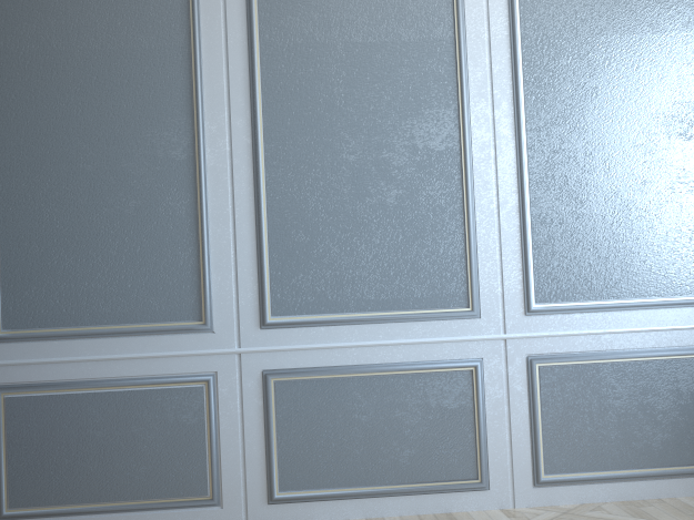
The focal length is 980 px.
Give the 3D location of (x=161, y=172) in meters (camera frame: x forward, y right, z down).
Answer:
(3.71, -0.70, -0.33)

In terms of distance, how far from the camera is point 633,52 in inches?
154

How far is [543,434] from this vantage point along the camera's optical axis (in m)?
3.86

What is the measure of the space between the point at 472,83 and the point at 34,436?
7.02 feet

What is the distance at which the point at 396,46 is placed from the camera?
12.5ft

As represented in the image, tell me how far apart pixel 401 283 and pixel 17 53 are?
5.57ft

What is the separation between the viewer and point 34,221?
12.0 ft

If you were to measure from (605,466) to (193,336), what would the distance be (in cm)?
167

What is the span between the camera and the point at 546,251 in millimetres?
3871

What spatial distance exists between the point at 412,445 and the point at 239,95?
1.50 m

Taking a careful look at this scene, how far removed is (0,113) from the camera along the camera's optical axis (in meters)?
3.65

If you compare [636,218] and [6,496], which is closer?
[6,496]

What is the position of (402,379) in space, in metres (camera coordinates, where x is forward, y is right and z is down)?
(3.81, 0.21, 0.46)

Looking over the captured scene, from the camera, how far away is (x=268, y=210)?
3754mm

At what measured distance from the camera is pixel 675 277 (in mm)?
3928

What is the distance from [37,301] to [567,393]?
6.76 feet

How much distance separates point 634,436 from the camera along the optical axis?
3905 millimetres

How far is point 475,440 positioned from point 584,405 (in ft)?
1.48

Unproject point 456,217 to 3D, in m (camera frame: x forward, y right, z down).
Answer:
(3.83, 0.43, -0.16)
